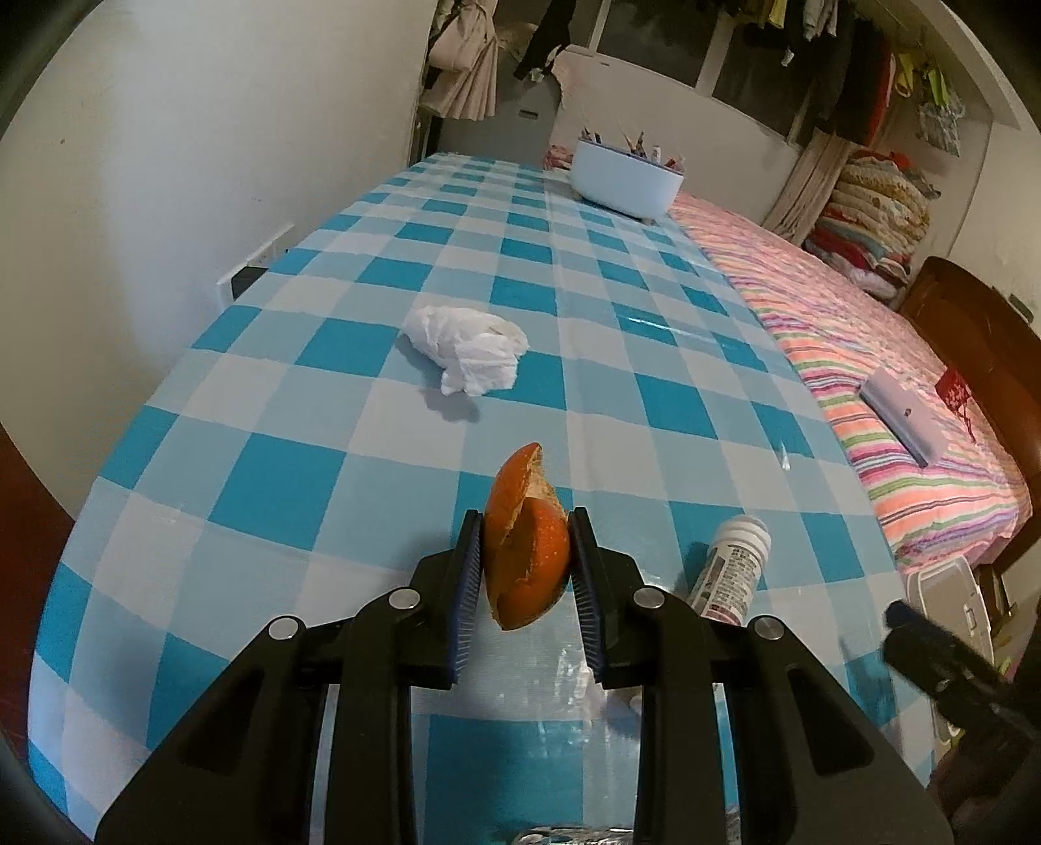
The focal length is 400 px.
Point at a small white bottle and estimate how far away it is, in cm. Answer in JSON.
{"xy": [732, 568], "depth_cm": 15.4}
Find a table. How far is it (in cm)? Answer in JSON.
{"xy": [312, 481], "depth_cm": 17.2}
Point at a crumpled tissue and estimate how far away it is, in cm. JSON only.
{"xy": [468, 350], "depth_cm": 21.0}
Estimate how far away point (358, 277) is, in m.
0.31
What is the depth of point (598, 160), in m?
0.58
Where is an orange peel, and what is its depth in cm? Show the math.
Location: (524, 546)
Opposite edges: (482, 541), (569, 531)
Size in the image = √((569 - 482)² + (541 - 531)²) = 88 px
Real size ≈ 2.4 cm
Distance = focal length · real size / size in the image = 400 · 2.4 / 88 = 10.9 cm
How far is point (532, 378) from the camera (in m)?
0.26
